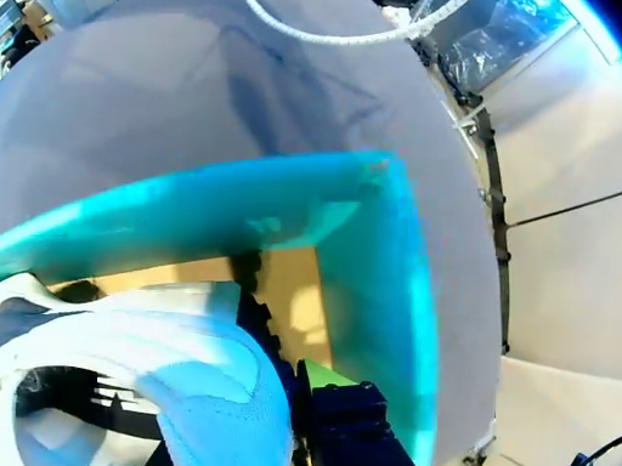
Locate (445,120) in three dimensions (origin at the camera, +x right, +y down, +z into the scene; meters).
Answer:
(0.190, -0.160, 0.301)

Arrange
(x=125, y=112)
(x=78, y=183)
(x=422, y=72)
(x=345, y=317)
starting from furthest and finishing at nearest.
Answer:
(x=422, y=72)
(x=125, y=112)
(x=78, y=183)
(x=345, y=317)

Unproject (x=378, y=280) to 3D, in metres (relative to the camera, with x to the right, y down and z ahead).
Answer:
(0.031, 0.021, 0.113)

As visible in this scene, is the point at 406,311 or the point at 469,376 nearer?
the point at 406,311

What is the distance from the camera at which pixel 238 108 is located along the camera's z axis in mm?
243

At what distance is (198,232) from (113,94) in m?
0.281

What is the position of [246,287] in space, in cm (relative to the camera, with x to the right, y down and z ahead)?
(-5.3, 4.4, 20.3)

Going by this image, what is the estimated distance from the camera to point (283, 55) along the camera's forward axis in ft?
0.893

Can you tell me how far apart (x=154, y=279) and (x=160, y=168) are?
4.31 inches

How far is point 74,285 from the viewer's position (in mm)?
166

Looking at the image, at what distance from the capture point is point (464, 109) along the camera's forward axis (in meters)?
1.452

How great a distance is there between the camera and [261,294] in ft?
0.671

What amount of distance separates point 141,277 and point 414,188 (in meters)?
0.285

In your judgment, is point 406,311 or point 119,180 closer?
point 406,311

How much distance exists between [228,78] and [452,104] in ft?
5.759

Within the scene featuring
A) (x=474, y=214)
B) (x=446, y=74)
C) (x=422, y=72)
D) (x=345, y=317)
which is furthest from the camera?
(x=446, y=74)

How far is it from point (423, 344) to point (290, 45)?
0.360 metres

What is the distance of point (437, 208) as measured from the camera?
26.3 centimetres

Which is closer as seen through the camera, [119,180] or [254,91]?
[119,180]

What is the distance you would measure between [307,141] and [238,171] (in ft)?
0.595

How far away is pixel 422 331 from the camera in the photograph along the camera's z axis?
3.30 inches

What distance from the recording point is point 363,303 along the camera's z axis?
13.2cm

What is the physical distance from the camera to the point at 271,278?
20.9cm
